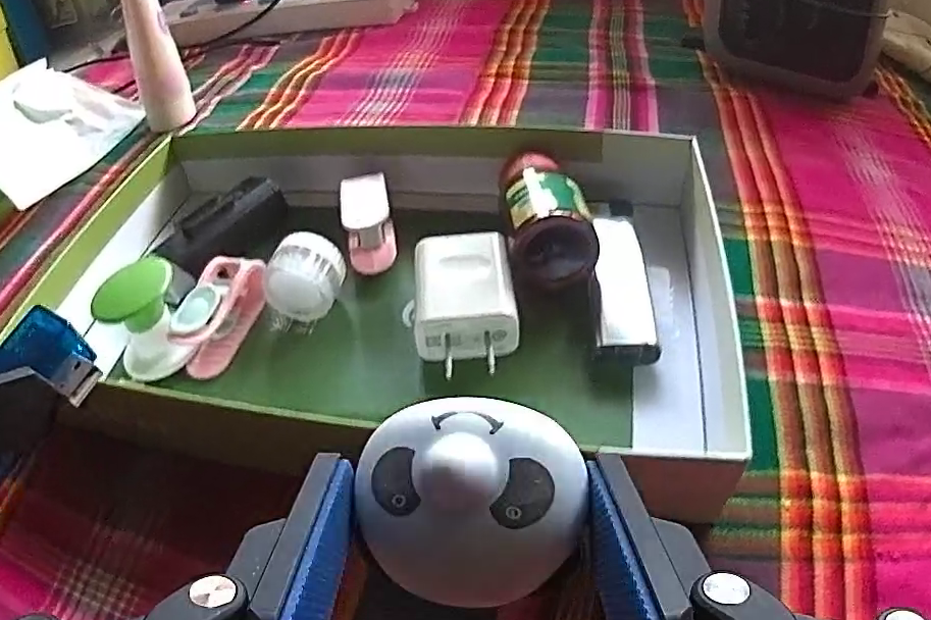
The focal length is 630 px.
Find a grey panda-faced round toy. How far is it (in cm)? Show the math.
Location: (472, 512)
Edge pixels: (356, 492), (586, 513)
Size in the image = sqrt((586 - 356)^2 + (513 - 492)^2) = 231 px
Real size ≈ 4.2 cm
Distance from the camera = focal length * real size / size in the image = 630 * 4.2 / 231 = 11.5 cm
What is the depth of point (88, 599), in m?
0.152
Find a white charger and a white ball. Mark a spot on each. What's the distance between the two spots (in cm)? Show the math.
White charger: at (466, 295), depth ≈ 19.9 cm
White ball: at (306, 266), depth ≈ 21.0 cm
Difference in the image plane ≈ 5.5 cm
Depth difference = 21.0 - 19.9 = 1.1 cm
Total distance = sqrt(difference in the image plane^2 + depth difference^2) = sqrt(5.5^2 + 1.1^2) = 5.6 cm
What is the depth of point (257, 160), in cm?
27.6
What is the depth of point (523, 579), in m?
0.106
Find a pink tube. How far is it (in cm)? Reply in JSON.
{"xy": [148, 36], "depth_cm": 31.2}
